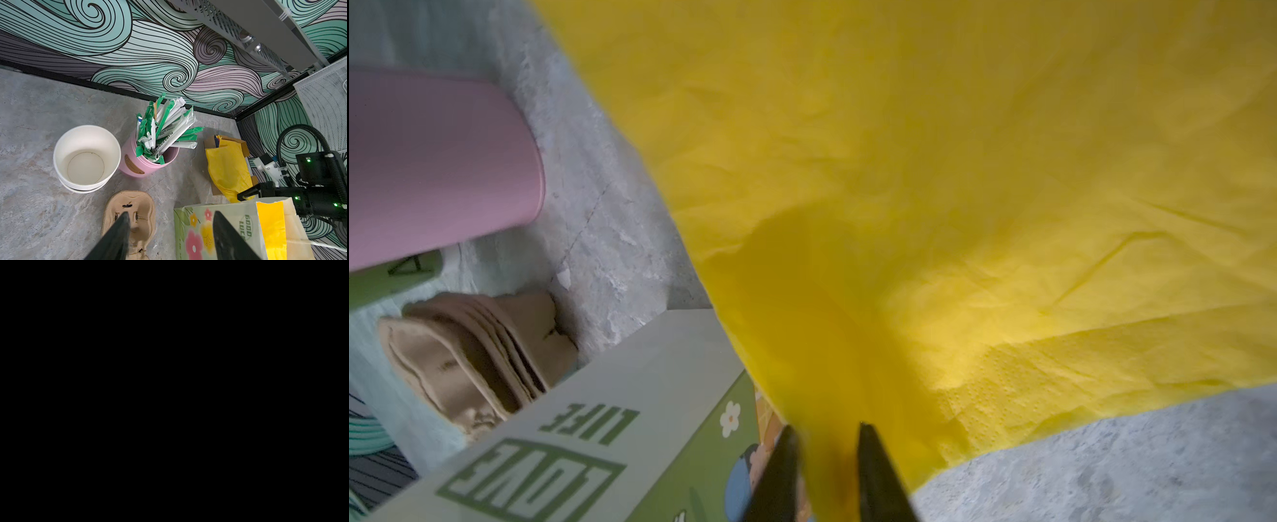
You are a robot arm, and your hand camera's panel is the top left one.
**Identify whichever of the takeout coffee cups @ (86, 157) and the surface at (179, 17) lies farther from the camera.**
The surface at (179, 17)

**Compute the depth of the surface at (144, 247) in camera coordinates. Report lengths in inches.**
11.5 inches

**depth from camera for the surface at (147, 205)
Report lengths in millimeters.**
328 millimeters

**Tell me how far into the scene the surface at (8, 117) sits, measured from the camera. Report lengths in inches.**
12.3 inches

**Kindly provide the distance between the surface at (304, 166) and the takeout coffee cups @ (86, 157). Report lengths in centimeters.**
47.5 centimeters

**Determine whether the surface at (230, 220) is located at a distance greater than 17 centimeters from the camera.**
Yes

